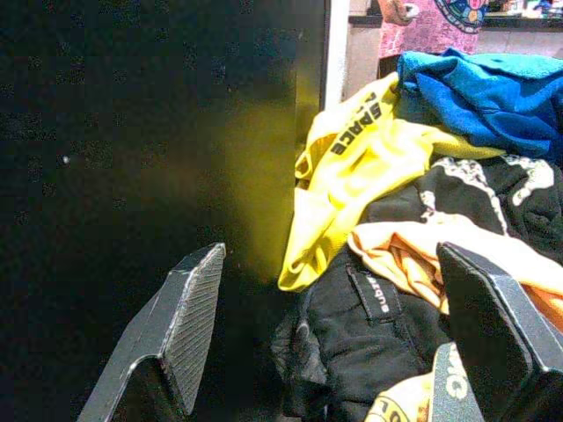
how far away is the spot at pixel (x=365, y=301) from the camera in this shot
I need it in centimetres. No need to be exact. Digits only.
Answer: 21
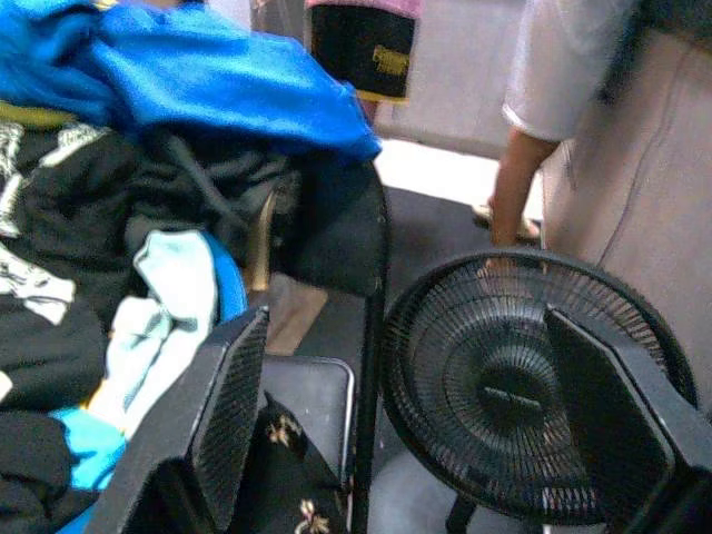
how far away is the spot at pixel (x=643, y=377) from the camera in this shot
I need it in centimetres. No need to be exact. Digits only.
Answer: 8
